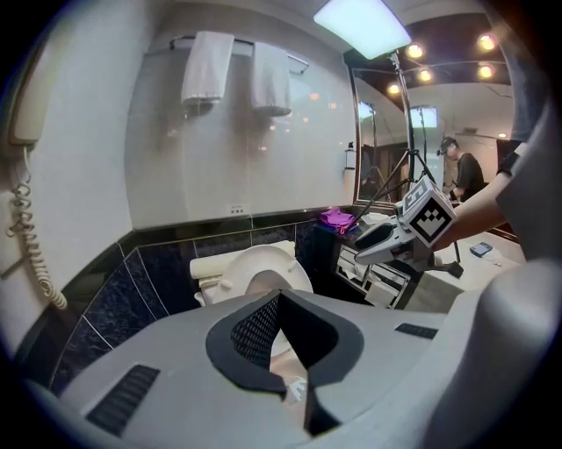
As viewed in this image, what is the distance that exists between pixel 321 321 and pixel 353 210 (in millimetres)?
948

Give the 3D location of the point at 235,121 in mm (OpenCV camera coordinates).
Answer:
(-159, -379, 412)

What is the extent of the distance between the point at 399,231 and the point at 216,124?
609 mm

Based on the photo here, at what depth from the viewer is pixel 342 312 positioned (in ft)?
0.212

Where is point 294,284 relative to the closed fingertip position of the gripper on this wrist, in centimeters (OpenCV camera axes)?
(4.4, 14.7, 29.2)

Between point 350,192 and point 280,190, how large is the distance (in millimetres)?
530

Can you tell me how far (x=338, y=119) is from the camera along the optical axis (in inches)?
24.43

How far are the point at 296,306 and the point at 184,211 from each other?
0.493 m

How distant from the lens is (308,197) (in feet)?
2.148

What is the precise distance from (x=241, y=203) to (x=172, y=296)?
0.528 metres

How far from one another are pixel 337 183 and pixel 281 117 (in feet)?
1.553

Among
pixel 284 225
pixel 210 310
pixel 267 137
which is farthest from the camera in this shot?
pixel 284 225

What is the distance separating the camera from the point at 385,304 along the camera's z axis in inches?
15.08

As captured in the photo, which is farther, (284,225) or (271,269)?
(284,225)

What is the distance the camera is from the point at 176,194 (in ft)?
1.279

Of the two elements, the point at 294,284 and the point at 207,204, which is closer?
the point at 294,284

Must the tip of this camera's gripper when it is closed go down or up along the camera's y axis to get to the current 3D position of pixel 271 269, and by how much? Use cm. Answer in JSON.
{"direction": "down", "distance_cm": 8.5}

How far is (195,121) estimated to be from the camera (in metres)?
0.350

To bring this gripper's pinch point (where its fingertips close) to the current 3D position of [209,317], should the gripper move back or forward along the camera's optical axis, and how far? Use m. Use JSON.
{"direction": "back", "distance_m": 0.050}

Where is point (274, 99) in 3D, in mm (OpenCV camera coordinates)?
(-13, -422, 356)

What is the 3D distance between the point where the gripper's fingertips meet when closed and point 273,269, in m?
0.283

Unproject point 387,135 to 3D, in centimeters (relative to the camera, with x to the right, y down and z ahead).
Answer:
(77.4, -61.9, 67.9)

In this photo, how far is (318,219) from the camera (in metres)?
0.722

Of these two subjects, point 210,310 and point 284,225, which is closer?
point 210,310

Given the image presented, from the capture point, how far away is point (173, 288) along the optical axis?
0.451 metres

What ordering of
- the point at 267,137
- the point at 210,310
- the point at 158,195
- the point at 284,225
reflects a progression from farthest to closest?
the point at 284,225 > the point at 267,137 > the point at 158,195 > the point at 210,310

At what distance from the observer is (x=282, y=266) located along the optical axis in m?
0.413
